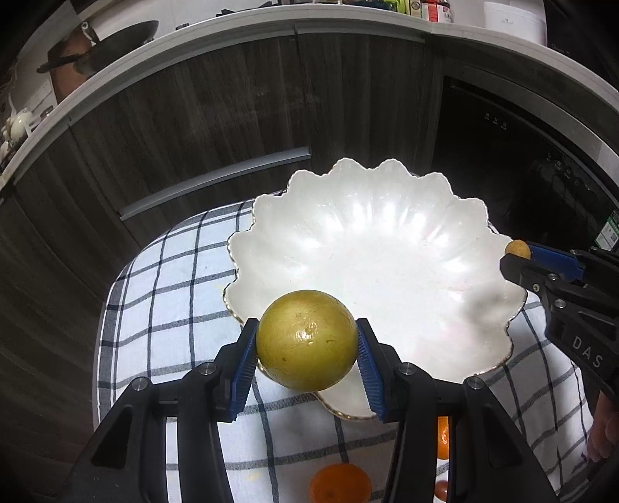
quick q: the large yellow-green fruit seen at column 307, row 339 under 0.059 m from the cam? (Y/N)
N

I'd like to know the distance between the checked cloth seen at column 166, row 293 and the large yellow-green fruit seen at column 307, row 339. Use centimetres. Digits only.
25.2

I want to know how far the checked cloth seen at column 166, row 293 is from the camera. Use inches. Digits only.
10.4

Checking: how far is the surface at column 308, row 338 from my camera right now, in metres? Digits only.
0.084

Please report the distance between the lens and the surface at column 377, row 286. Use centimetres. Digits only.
24.1

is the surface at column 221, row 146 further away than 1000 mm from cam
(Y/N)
N

